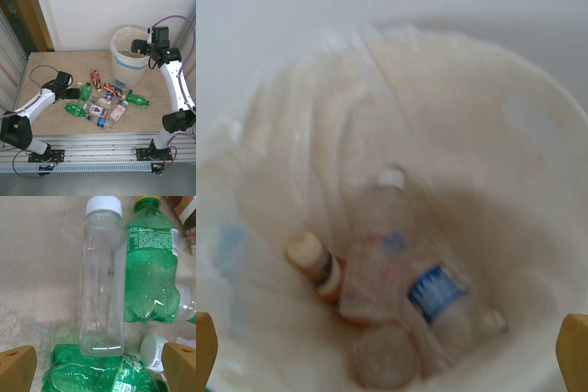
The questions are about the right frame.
Centering the tool tip on the pale cap at <314, 258> calls for a sideways translation of seven centimetres to the left.
For the TCP to aim directly at the liner at <524, 131>, the required in-plane correction is ten centimetres to the right and one centimetre up.
To be in line with the blue label at <433, 291>, the fingertips should slide five centimetres to the right.
Looking down the gripper's axis, the fingertips are behind the liner at <524, 131> by eighteen centimetres.
